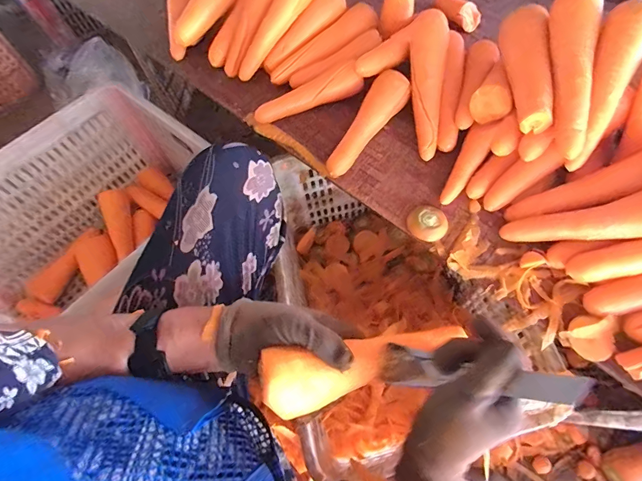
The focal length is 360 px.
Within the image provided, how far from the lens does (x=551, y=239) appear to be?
44.0 cm

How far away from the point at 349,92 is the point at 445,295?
17.73 inches

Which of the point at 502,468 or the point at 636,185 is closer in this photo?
the point at 636,185

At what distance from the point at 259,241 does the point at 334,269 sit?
1.138ft

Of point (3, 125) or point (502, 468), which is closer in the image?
point (502, 468)

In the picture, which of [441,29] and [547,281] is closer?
[547,281]

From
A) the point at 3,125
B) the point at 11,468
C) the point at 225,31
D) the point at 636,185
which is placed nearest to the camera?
the point at 11,468

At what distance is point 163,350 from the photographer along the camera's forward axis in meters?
0.344

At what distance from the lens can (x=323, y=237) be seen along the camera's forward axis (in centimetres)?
85.7

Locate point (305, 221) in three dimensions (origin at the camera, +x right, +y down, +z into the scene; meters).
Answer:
(-0.034, -0.044, 0.846)

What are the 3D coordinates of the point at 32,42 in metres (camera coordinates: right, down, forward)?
(-0.897, -0.621, 1.200)

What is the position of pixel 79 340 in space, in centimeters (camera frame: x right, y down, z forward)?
(-22.4, 9.3, 35.5)

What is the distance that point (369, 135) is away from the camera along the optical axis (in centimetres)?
54.4

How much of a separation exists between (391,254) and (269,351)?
0.552 meters

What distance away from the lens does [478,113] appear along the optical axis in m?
0.482

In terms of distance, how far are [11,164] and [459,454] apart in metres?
0.848

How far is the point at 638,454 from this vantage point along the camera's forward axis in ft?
2.053

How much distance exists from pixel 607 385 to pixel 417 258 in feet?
1.469

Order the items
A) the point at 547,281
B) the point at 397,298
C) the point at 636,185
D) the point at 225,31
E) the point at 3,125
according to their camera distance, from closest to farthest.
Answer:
the point at 636,185, the point at 547,281, the point at 225,31, the point at 397,298, the point at 3,125

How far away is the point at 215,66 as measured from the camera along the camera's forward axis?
0.628m

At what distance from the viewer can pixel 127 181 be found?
91.2 cm

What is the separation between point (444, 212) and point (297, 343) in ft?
0.986

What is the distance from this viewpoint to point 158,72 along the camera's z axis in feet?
3.044
